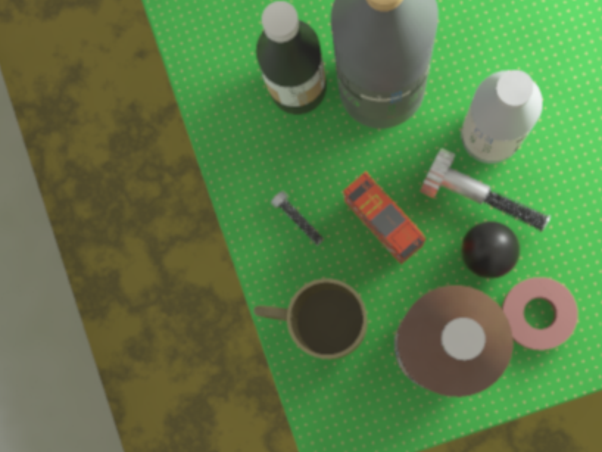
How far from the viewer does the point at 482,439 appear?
1.86 metres

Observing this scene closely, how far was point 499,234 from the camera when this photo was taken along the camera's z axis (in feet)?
3.53

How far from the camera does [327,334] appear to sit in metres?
1.12

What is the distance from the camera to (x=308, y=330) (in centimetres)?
112.6

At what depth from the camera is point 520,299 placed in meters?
1.10

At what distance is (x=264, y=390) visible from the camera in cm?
189.3

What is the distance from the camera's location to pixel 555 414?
6.099 feet

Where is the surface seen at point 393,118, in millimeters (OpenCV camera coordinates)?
(91, -106, 1109)

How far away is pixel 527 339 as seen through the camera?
43.16 inches

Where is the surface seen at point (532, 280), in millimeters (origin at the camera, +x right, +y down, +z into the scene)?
(224, 53, 1103)

